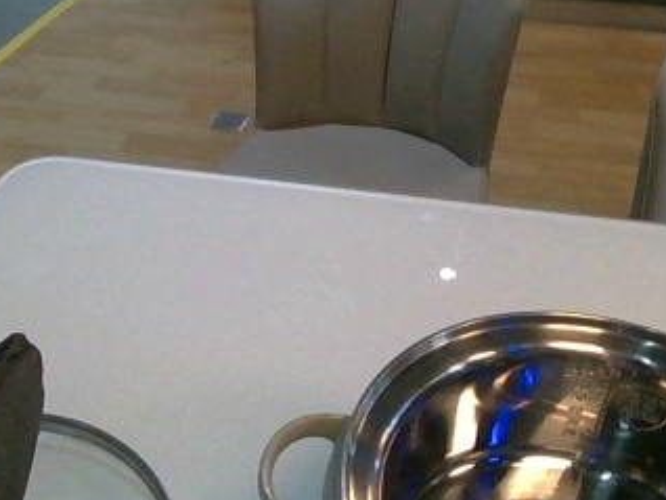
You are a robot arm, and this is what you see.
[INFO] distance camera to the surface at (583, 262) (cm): 75
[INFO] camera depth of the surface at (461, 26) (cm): 141
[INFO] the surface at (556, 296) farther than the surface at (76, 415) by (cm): 14
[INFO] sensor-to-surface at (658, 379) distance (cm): 44
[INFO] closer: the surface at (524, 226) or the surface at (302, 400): surface at (302, 400)
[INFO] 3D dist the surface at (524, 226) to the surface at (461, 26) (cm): 71
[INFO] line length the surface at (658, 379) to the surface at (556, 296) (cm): 28
